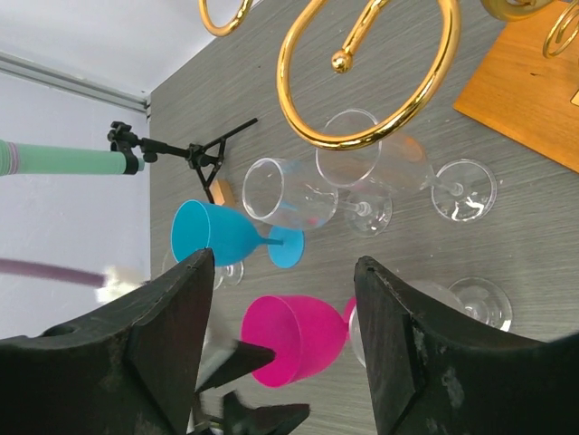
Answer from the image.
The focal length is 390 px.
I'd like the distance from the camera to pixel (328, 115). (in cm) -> 55.1
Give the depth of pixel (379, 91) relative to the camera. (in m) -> 0.496
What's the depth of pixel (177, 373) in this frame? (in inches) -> 4.0
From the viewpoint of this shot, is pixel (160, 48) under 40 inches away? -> yes
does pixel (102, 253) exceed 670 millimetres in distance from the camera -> yes
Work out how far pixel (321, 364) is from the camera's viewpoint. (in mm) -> 360
